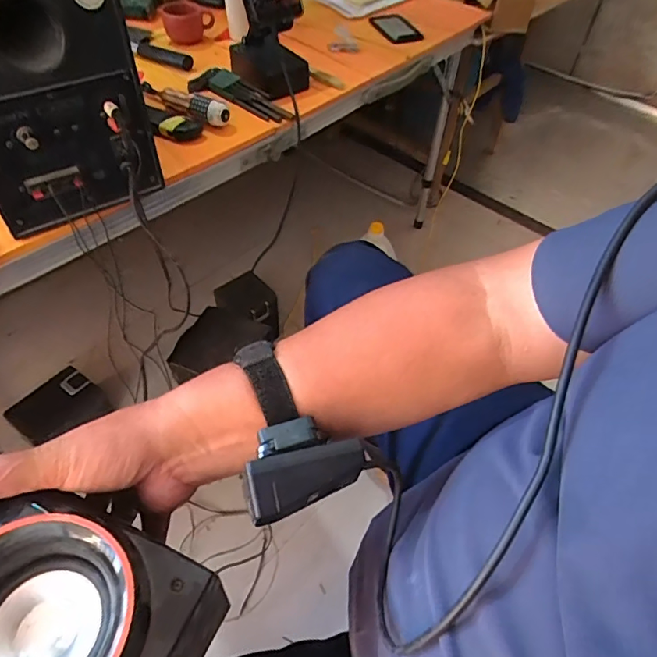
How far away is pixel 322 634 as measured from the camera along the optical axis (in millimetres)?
749

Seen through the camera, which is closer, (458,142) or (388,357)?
(388,357)

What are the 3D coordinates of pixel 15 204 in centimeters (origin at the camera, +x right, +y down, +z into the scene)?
(-30.0, -11.9, 45.6)

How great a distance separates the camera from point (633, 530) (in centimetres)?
17.3

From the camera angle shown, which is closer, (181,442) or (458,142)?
(181,442)

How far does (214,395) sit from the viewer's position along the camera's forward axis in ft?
0.95

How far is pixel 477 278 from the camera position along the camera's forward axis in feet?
0.95

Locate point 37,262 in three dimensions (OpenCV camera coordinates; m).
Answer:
(-0.303, -0.069, 0.495)

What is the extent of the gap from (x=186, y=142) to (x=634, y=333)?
1.888 ft

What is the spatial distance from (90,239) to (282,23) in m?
0.41

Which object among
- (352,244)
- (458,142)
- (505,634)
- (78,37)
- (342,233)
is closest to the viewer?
(505,634)

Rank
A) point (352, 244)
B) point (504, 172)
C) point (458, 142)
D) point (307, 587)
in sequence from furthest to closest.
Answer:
point (504, 172)
point (458, 142)
point (307, 587)
point (352, 244)

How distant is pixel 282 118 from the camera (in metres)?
0.67

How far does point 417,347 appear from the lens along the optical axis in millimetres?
289

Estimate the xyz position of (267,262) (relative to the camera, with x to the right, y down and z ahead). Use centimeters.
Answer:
(-16.4, -17.6, 127.4)

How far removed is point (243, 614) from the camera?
0.72 m

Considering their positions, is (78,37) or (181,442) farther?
(78,37)

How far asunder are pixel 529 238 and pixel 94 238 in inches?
47.12

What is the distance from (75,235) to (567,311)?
0.46 metres

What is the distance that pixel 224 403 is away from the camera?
286 mm

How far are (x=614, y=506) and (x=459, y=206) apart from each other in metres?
1.30

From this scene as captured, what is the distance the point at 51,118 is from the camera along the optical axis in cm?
43.4

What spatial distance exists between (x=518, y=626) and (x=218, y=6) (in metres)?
0.99
